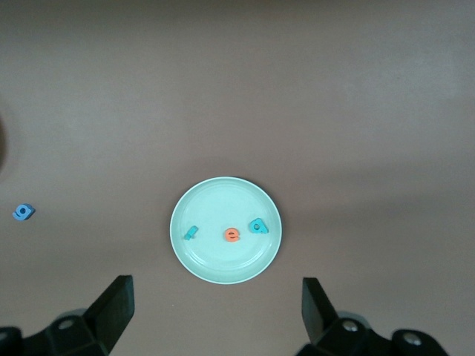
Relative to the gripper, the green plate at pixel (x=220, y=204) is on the left.
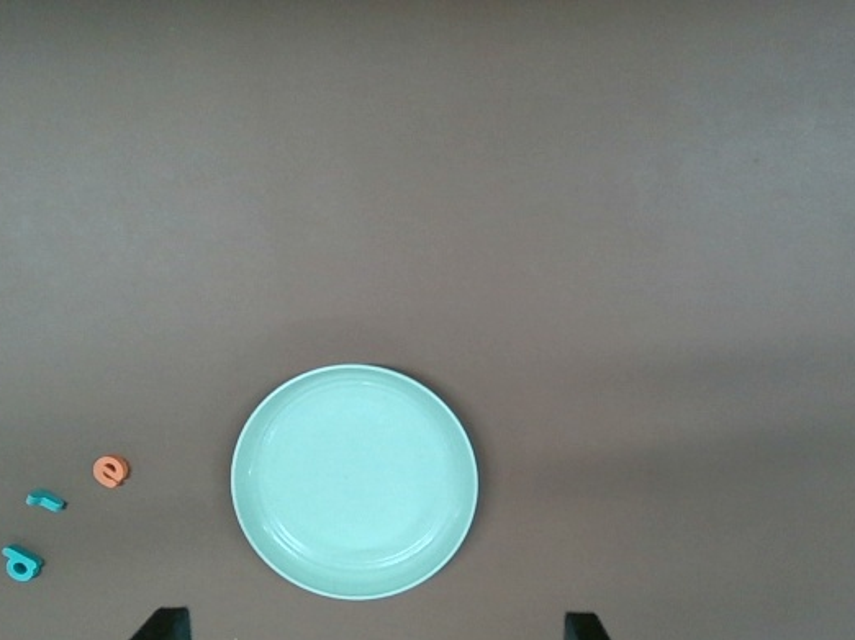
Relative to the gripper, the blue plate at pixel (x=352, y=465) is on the left.
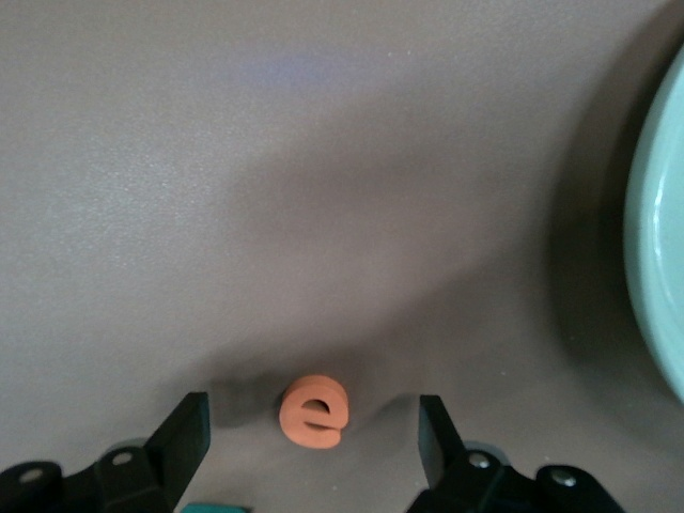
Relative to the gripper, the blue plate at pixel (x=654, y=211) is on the right.
